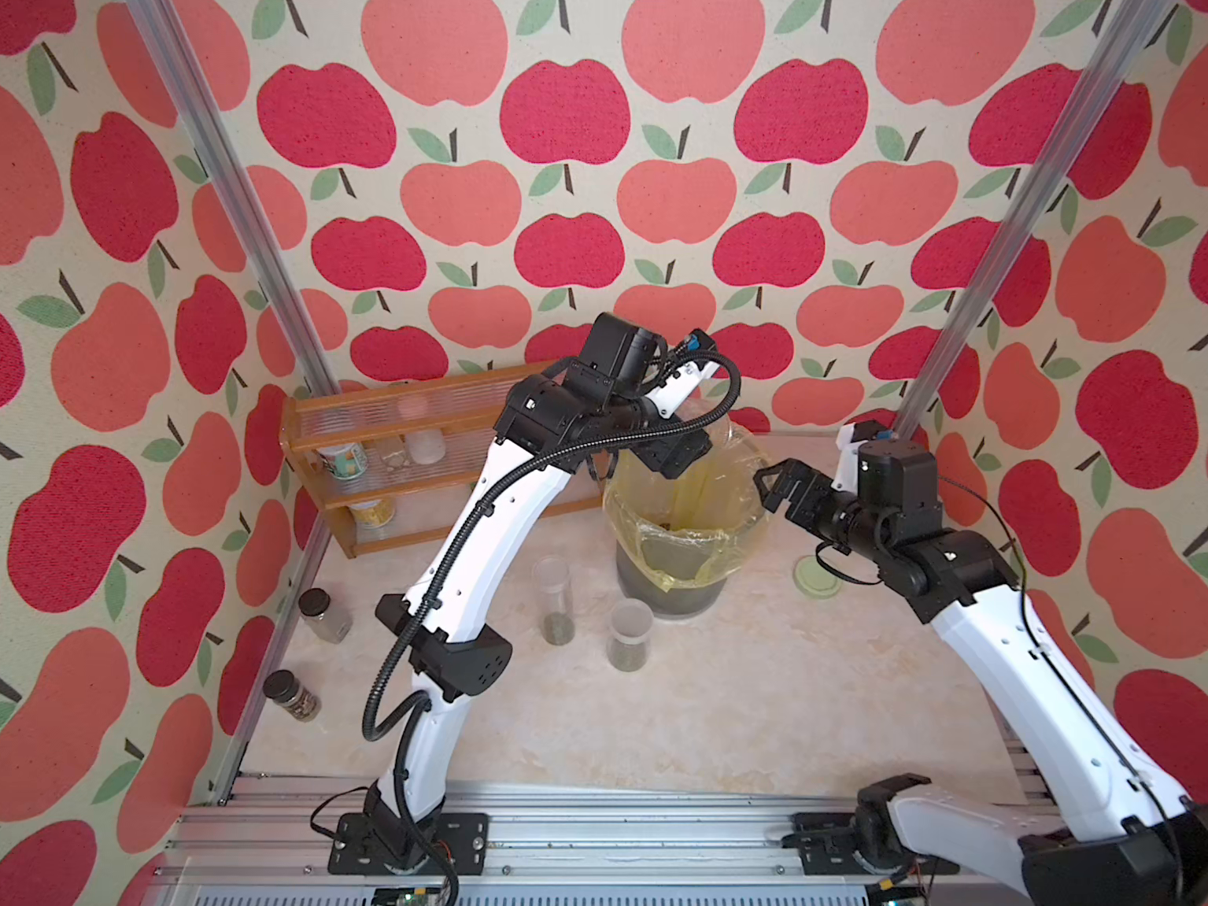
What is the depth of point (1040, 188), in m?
0.849
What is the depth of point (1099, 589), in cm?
77.1
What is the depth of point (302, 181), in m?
0.872
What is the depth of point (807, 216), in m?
0.929
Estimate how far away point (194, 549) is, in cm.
80.0
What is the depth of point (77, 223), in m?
0.608
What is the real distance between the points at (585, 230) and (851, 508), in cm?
62.6
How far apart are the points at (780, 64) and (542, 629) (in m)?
0.883
